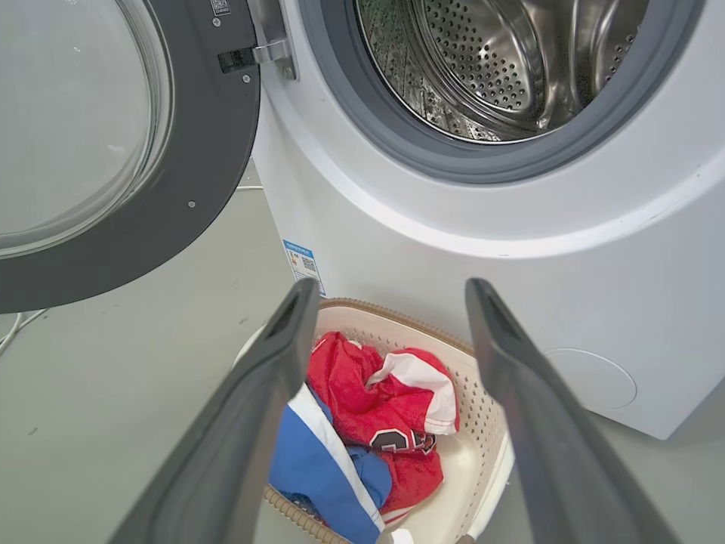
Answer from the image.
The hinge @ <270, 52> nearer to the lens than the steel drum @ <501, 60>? yes
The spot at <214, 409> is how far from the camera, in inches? 2.8 in
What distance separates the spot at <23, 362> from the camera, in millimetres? 725 mm
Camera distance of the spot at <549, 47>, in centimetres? 58.1 cm
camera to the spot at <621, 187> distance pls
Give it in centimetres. 30.0 cm
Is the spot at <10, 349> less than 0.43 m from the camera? no
